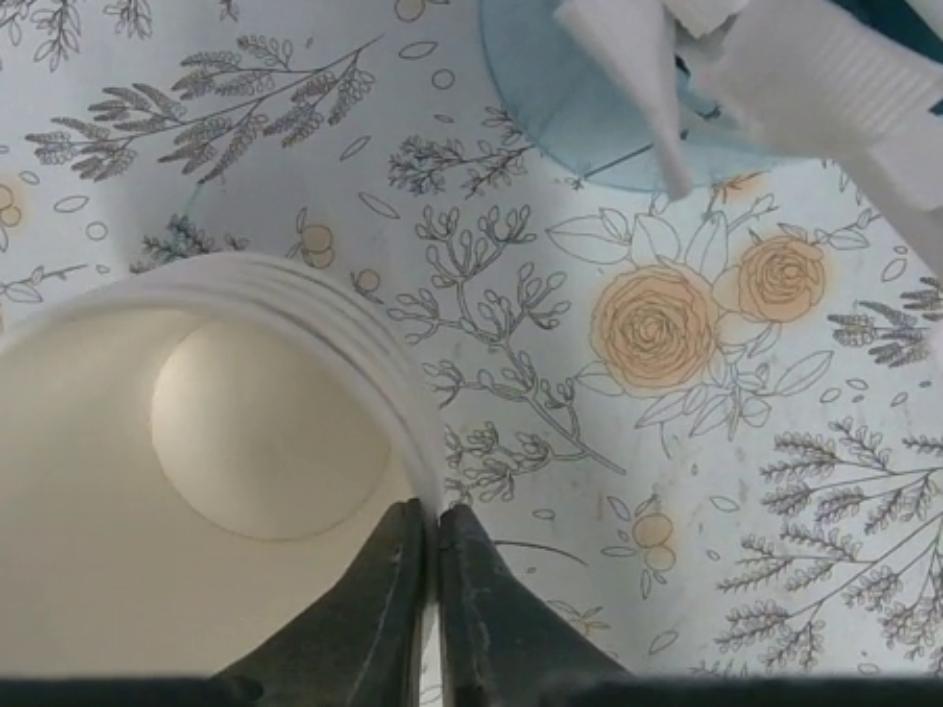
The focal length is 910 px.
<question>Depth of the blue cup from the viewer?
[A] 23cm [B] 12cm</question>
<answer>[A] 23cm</answer>
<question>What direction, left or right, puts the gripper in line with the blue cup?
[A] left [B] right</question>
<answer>[B] right</answer>
